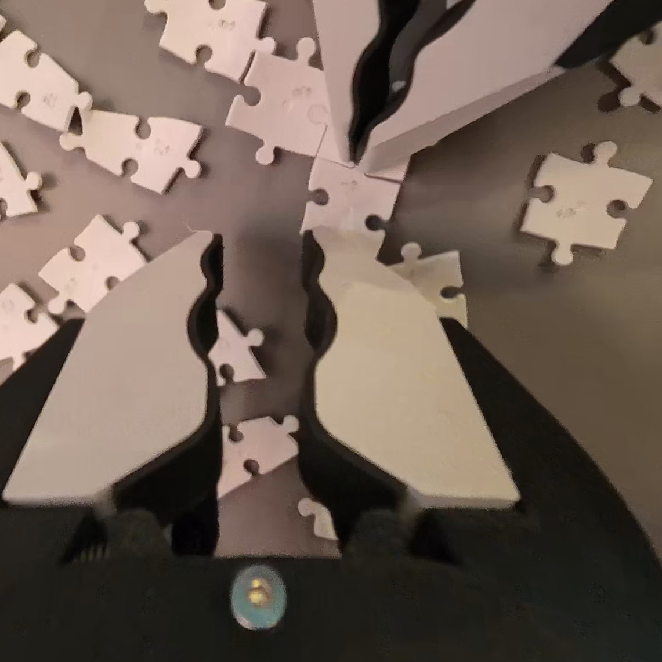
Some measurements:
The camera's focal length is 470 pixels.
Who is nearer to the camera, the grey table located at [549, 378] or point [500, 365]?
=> Point [500, 365], it seems.
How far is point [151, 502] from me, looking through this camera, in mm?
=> 68 millimeters.
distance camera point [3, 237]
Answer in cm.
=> It's roughly 14.4 centimeters from the lens.
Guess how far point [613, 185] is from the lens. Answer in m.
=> Around 0.152 meters.
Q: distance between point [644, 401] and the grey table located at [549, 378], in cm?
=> It comes to 3.1 centimeters.
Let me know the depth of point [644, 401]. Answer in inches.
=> The depth is 6.8 inches.
